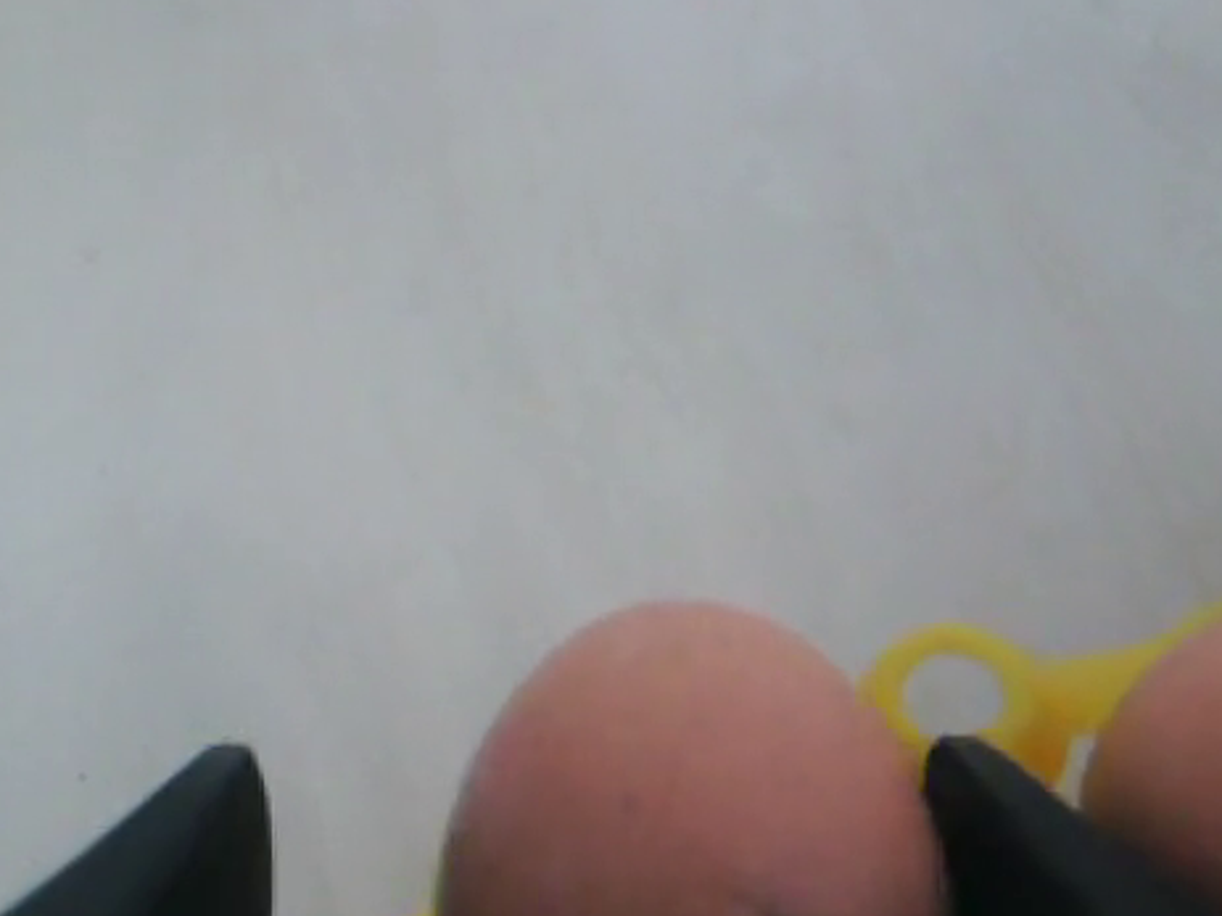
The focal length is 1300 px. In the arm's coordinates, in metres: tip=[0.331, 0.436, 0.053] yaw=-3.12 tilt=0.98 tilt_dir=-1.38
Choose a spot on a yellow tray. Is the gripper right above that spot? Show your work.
Yellow tray: at (959, 687)
Going straight down, the gripper lands at: (592, 830)
Gap right in the image ~ 0.038 m
Gap up in the image ~ 0.034 m
Image right, in the arm's axes = (cos(yaw), sin(yaw)) = (cos(-3.12), sin(-3.12)) = (-1.000, -0.022)
Image up, in the arm's axes = (-sin(yaw), cos(yaw)) = (0.022, -1.000)
Move = gap right * image right + gap up * image up = 0.038 * (-1.000, -0.022) + 0.034 * (0.022, -1.000) = (-0.037, -0.035) m
Goal = tip + move = (0.331, 0.436) + (-0.037, -0.035) = (0.294, 0.401) m
Length of the move = sqrt((-0.037)**2 + (-0.035)**2) = 0.051 m
Lined up (within 0.02 m)? 0.051 >= 0.02, so no
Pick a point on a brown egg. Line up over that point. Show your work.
Brown egg: at (695, 896)
Going straight down, the gripper lands at: (592, 830)
Gap right in the image ~ 0.013 m
Gap up in the image ~ -0.013 m
Image right, in the arm's axes = (cos(yaw), sin(yaw)) = (cos(-3.12), sin(-3.12)) = (-1.000, -0.022)
Image up, in the arm's axes = (-sin(yaw), cos(yaw)) = (0.022, -1.000)
Move = gap right * image right + gap up * image up = 0.013 * (-1.000, -0.022) + (-0.013) * (0.022, -1.000) = (-0.013, 0.013) m
Goal = tip + move = (0.331, 0.436) + (-0.013, 0.013) = (0.318, 0.449) m
Length of the move = sqrt((-0.013)**2 + 0.013**2) = 0.018 m
Lined up to begin with (within 0.02 m)? 0.018 < 0.02, so yes
